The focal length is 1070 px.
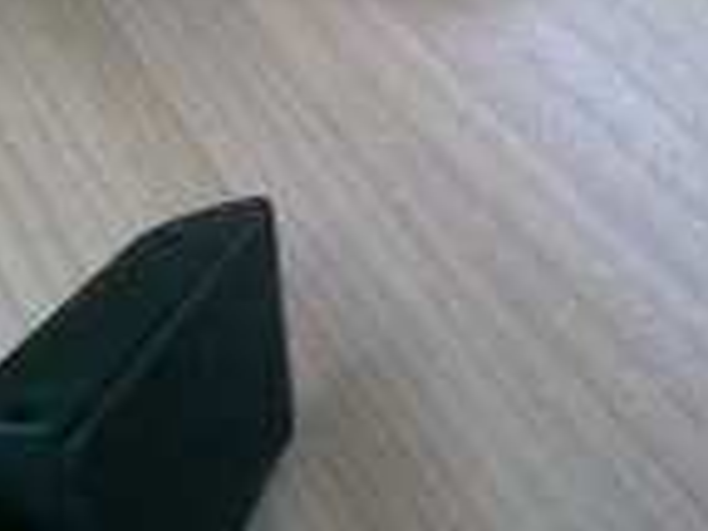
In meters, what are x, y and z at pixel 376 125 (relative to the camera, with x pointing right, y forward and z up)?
(0.003, 0.120, 0.016)

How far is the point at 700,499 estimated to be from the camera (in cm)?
9.6

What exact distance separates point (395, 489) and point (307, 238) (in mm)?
28

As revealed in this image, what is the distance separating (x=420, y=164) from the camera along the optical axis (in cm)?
11.7

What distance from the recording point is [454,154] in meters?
0.116

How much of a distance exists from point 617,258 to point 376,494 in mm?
33

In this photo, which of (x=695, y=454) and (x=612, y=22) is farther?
(x=612, y=22)

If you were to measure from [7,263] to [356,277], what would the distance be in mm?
36

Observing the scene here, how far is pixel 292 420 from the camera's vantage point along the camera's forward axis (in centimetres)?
10.3

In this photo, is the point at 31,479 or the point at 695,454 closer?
the point at 31,479

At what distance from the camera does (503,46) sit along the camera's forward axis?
121mm

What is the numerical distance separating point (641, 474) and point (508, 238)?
28 millimetres

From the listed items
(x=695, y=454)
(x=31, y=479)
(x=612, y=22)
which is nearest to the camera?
(x=31, y=479)

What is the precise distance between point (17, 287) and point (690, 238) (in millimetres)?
69

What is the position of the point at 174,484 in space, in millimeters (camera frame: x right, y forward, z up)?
(-10, 70, -13)

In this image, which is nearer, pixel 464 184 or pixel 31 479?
pixel 31 479

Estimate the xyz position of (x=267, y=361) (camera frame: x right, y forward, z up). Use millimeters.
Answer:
(-6, 85, -7)

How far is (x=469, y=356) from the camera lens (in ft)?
0.350

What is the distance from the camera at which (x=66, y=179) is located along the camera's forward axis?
124 mm

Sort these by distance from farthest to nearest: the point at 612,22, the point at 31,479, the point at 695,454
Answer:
the point at 612,22 > the point at 695,454 > the point at 31,479

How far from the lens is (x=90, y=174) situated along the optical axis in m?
0.124

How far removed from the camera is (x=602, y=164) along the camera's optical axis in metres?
0.113

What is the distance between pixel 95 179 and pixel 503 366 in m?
0.050
